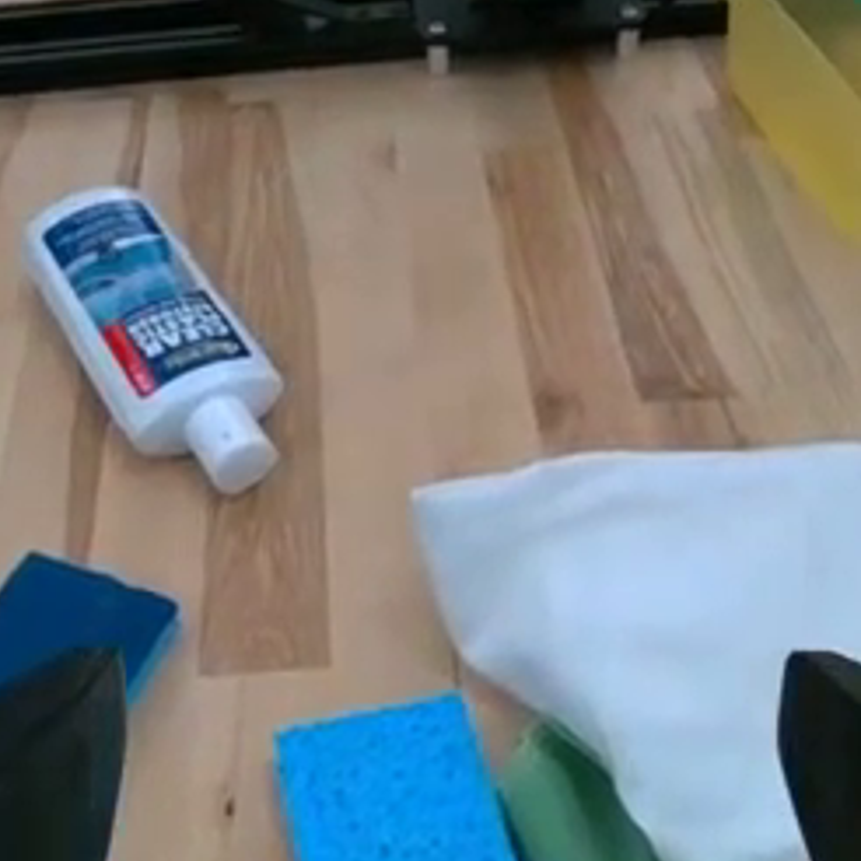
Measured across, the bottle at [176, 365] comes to 6.4 cm.
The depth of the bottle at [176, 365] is 45.2 cm.
